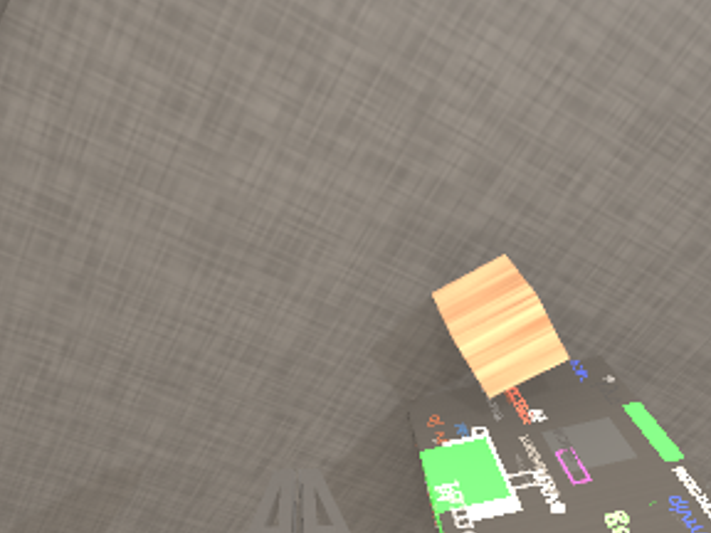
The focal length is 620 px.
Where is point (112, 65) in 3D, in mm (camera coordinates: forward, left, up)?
(184, 75, 62)

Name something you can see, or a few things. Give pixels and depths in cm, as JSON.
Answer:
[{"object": "cube", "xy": [499, 326], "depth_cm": 21.0}]

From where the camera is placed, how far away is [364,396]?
0.838 feet

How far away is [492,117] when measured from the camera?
209 millimetres

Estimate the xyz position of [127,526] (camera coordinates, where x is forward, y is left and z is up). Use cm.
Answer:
(27.4, 10.5, -11.9)

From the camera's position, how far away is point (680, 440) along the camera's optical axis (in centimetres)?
28.9

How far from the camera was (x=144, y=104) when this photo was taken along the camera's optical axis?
0.19m

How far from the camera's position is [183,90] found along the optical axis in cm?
19.1

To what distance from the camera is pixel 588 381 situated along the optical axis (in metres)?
0.25

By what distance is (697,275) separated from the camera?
0.25 meters

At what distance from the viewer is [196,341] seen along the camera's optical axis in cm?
23.3
